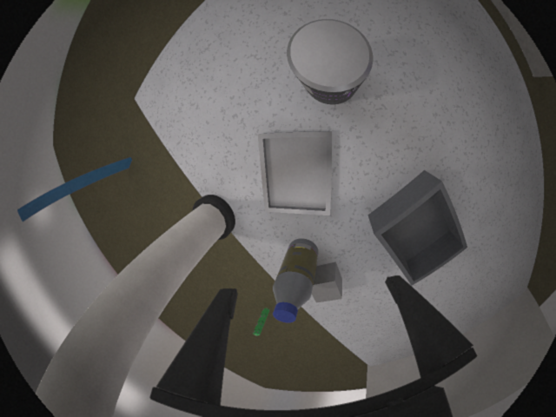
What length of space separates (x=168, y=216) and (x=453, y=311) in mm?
1863

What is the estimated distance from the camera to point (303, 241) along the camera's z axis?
31.6 centimetres

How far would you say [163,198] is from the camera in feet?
4.61

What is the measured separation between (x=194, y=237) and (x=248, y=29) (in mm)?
330

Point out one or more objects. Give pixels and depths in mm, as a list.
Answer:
- bin (420, 228): 254 mm
- can (329, 59): 117 mm
- tray (296, 172): 277 mm
- bottle (294, 279): 239 mm
- cube (327, 283): 292 mm

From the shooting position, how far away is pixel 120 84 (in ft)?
3.43

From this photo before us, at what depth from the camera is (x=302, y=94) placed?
8.98 inches

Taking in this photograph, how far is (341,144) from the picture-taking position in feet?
0.80

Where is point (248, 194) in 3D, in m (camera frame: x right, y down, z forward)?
(-0.051, -0.024, 0.318)

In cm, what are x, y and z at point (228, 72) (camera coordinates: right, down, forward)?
(-7.8, -21.2, 23.6)

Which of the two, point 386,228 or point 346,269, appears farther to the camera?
point 346,269

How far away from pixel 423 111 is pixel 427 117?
0.01 metres

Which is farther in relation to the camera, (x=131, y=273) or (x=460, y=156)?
(x=460, y=156)

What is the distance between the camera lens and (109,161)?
1.47 metres

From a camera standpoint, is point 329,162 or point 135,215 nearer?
point 329,162

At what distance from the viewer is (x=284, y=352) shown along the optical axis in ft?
6.74

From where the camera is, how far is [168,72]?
0.833 feet

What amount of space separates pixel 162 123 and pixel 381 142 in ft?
1.28
